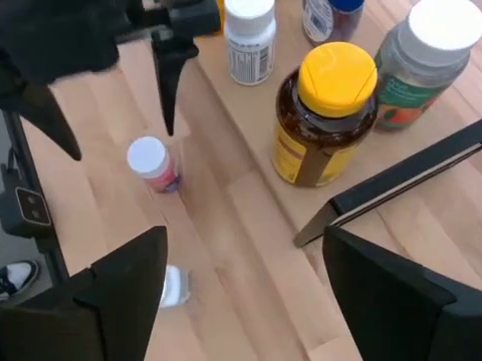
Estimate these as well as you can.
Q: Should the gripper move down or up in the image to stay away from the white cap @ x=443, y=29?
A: Down.
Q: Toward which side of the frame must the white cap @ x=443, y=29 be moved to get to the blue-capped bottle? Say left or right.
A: Left.
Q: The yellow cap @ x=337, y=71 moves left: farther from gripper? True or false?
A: False.
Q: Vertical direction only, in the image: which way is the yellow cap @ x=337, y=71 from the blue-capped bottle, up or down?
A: Down.
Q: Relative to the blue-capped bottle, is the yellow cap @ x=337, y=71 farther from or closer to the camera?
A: Closer.
